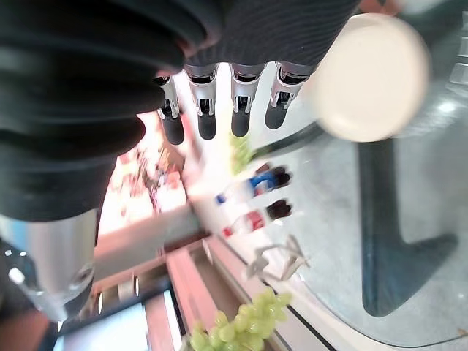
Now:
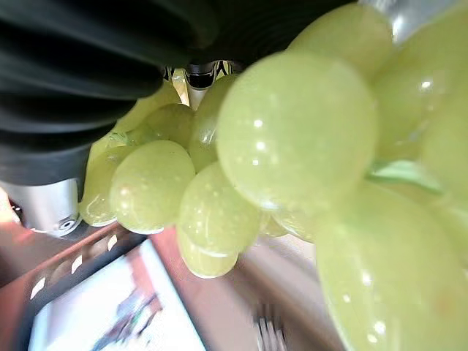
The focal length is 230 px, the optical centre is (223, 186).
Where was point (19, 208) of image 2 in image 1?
on the gripper
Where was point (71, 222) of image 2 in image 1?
on the gripper
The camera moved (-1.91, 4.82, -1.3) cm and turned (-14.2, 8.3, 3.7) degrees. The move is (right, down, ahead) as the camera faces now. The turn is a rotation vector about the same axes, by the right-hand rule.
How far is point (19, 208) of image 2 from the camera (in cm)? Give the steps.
Match in image 1: it moves with the camera, so can't triangulate
Estimated depth: about 7.2 cm
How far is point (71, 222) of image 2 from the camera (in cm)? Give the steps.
Match in image 1: it moves with the camera, so can't triangulate
Estimated depth: about 8.5 cm
